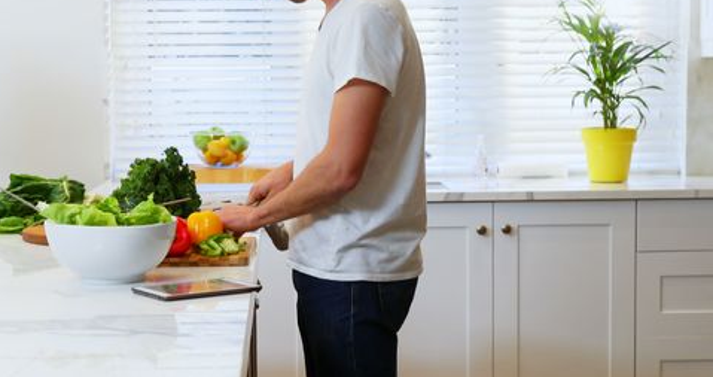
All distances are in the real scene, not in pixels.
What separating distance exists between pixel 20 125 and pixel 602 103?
194cm

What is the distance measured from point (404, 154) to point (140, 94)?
2055 millimetres

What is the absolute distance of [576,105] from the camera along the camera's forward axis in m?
4.32

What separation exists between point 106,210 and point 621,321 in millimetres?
2148

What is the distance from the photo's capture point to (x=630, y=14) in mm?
4304

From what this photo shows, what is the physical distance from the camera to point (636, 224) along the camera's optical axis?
375cm

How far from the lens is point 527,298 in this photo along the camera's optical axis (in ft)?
12.4

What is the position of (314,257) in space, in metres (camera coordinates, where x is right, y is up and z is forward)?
(-0.08, -0.13, 2.37)

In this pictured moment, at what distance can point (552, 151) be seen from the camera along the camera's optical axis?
432 centimetres

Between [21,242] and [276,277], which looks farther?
[276,277]

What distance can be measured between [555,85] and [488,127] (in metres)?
0.27

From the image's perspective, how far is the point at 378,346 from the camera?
2.35 metres

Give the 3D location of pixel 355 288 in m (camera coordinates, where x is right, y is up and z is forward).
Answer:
(0.00, -0.19, 2.33)

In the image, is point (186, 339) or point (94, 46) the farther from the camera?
point (94, 46)

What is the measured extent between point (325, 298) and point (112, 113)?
6.82 feet

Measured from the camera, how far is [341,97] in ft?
7.40

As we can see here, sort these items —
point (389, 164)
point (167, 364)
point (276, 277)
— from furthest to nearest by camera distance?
point (276, 277)
point (389, 164)
point (167, 364)

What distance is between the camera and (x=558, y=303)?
3775 mm

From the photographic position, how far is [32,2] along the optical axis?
13.5 feet

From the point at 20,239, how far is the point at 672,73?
259 cm

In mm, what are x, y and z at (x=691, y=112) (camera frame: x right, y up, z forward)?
(1147, 260, 4293)

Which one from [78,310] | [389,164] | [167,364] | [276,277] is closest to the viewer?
[167,364]

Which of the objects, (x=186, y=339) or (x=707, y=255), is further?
(x=707, y=255)
